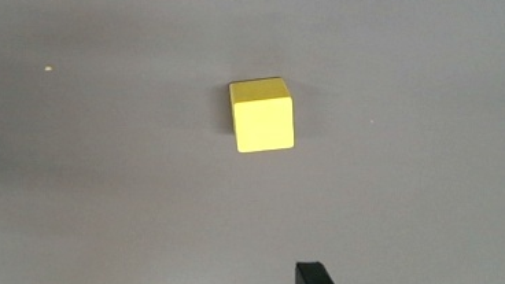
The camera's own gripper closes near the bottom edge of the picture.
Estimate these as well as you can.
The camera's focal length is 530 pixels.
[request] The block - right of the hand or not?
Options: Yes | No
[reply] Yes
[request] Tell me the along-axis distance from the gripper's tips to the block.
Options: 0.162 m | 0.089 m | 0.529 m | 0.293 m
[reply] 0.293 m
[request] How far is the block displaced vertically from the end effector's aim, in the end effector frame?
[reply] up by 0.007 m
